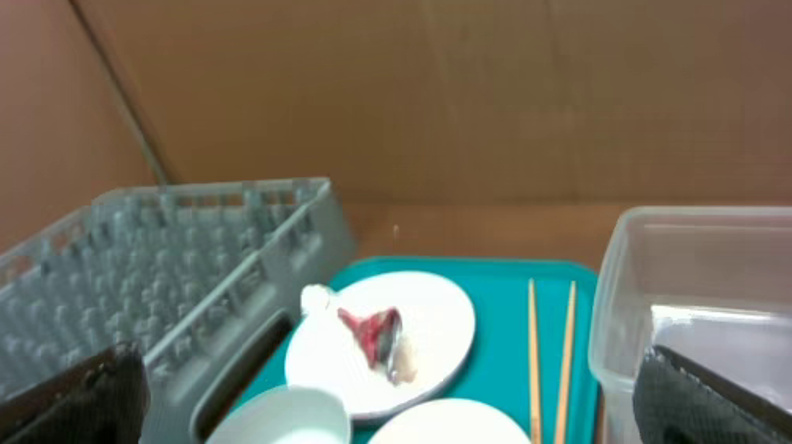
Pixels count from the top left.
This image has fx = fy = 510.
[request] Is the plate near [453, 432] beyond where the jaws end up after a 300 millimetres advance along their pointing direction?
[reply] Nope.
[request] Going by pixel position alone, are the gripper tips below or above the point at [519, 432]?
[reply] Above.
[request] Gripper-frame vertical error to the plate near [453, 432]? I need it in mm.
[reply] down: 231
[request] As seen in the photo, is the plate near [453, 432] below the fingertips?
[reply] Yep.
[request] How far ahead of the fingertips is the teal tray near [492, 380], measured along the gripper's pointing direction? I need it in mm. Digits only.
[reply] 246
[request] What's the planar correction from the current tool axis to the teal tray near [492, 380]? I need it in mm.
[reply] right: 85 / down: 253
